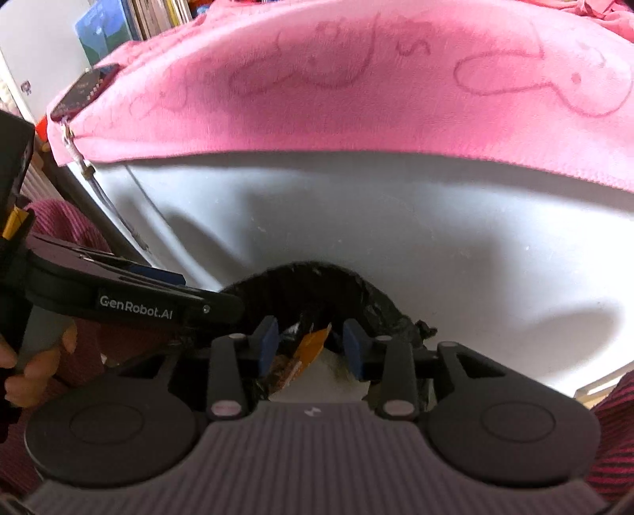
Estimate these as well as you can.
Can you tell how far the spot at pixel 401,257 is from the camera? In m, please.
0.315 meters
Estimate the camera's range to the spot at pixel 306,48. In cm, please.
13.4 centimeters
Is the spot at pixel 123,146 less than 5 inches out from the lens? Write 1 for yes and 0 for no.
0
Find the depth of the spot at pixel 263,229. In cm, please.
39.5 centimeters
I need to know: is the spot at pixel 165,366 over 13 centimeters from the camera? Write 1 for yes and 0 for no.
0
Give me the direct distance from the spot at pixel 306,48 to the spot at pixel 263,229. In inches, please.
11.1 inches
